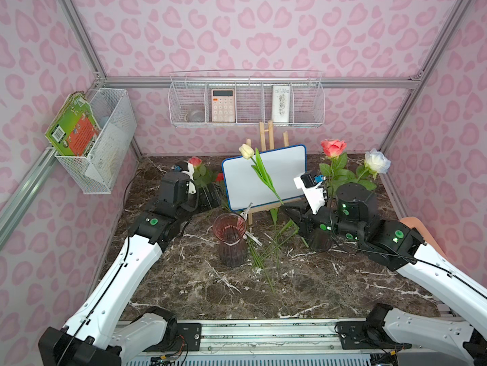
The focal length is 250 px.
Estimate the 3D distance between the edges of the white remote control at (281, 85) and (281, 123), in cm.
13.6
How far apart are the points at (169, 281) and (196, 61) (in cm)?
78.4
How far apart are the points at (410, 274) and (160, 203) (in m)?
0.506
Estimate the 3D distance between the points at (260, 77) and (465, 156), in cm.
73.6
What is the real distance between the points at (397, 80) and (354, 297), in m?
0.805
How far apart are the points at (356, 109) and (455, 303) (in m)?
0.843
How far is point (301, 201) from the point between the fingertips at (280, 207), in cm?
6.5
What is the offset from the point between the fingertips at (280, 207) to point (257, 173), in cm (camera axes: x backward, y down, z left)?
-2.9, -8.7, 6.0
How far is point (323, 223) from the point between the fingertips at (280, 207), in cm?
12.6
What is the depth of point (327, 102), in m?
1.061
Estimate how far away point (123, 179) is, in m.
1.155
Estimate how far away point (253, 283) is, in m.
0.851
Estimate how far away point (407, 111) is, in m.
1.054
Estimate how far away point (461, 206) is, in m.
0.829
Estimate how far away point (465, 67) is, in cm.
80.7
